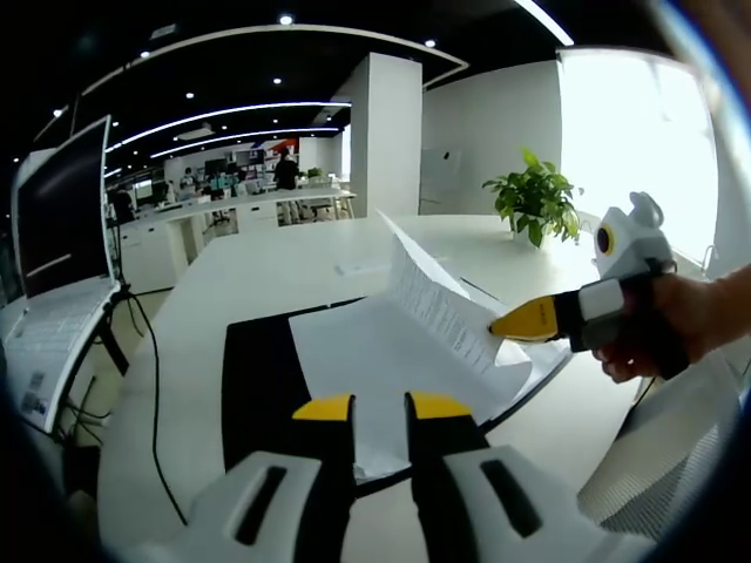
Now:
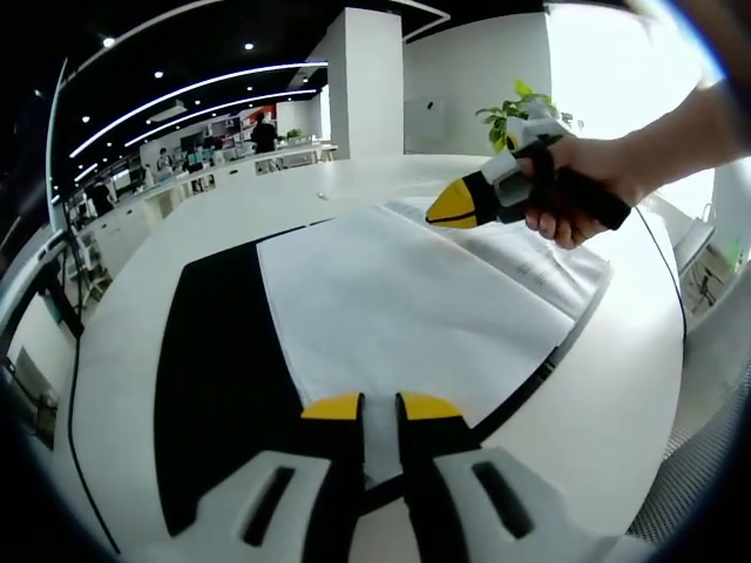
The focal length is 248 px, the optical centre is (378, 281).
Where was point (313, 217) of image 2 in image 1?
[333, 296]
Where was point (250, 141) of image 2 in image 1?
[272, 173]
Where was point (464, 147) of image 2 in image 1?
[476, 200]
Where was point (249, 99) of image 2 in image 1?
[274, 130]
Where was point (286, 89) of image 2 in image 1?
[310, 125]
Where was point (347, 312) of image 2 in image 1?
[356, 388]
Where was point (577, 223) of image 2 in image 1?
moved
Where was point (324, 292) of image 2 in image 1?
[341, 371]
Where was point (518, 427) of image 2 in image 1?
hidden
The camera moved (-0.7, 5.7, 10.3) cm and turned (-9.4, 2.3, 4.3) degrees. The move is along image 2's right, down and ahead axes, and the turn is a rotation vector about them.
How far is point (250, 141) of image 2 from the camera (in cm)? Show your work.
Same point in image 1: (272, 173)
Lens distortion: too large to triangulate
Depth by eye ≈ 354.7 cm
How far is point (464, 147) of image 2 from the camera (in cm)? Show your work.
Same point in image 1: (476, 200)
Lens distortion: too large to triangulate
Depth by eye ≈ 263.3 cm
